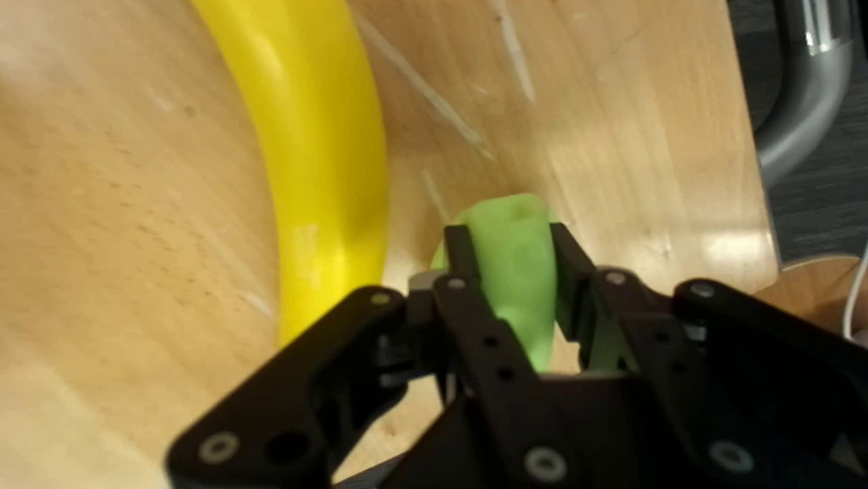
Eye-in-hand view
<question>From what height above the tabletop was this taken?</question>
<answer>17.5 centimetres.</answer>
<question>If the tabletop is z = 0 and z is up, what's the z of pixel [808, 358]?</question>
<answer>10.2 centimetres.</answer>
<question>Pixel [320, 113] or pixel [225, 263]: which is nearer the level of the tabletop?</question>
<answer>Pixel [225, 263].</answer>
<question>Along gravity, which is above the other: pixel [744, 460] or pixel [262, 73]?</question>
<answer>Pixel [744, 460].</answer>
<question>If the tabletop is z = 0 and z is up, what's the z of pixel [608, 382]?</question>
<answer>10.4 centimetres.</answer>
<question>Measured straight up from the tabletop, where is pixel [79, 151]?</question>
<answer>0.0 centimetres.</answer>
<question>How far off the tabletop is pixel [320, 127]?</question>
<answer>3.8 centimetres.</answer>
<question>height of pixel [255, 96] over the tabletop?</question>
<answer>3.2 centimetres.</answer>
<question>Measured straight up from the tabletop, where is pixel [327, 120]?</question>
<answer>3.7 centimetres.</answer>
